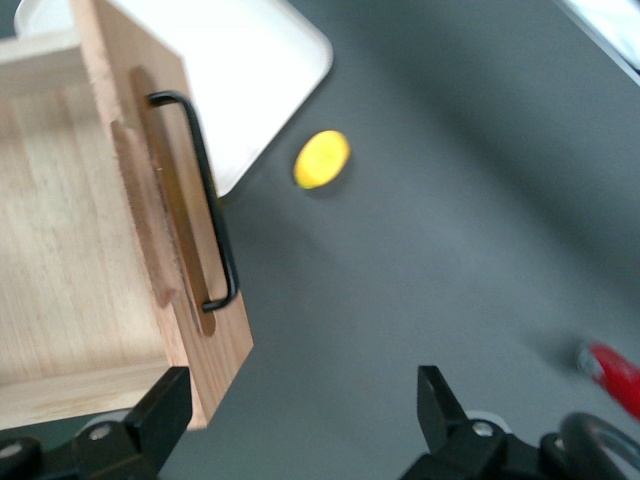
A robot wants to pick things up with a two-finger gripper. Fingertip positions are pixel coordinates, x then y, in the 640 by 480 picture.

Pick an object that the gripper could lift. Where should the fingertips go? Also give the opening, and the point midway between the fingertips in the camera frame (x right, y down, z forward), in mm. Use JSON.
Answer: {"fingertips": [[301, 143], [341, 180]], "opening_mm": 75, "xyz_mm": [-5, -108, 530]}

